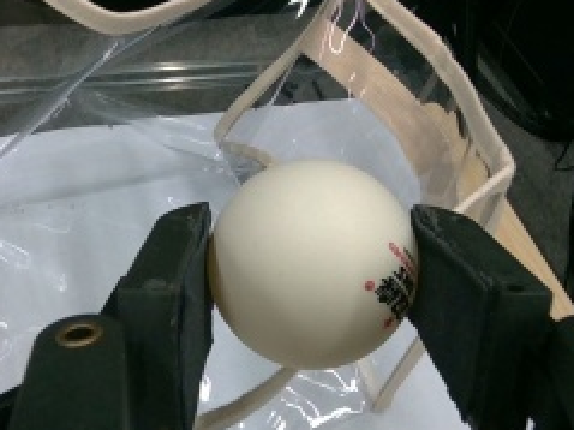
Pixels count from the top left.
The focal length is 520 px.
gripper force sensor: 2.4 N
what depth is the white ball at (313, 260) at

82 mm from the camera.

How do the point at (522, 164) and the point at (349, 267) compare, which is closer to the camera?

The point at (349, 267) is nearer the lens.

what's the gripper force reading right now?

2.4 N

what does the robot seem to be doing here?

it seems to be holding a ball over a clear plastic bag, either putting it in or taking it out.

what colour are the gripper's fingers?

the gripper's fingers are black.

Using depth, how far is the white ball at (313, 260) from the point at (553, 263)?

1367 mm or so.

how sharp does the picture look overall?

a bit soft and low-res

